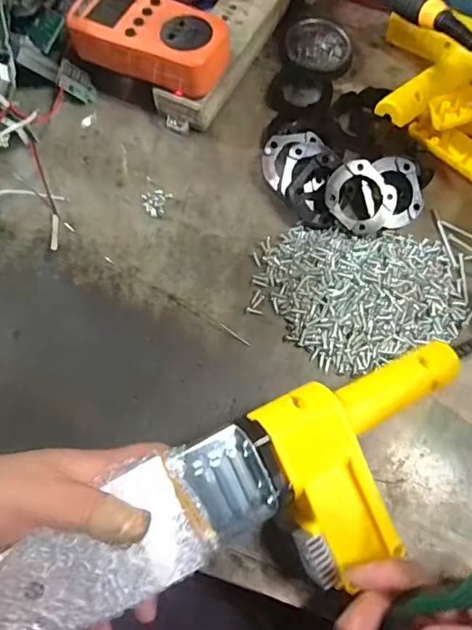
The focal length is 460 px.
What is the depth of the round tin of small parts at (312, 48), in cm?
45.1
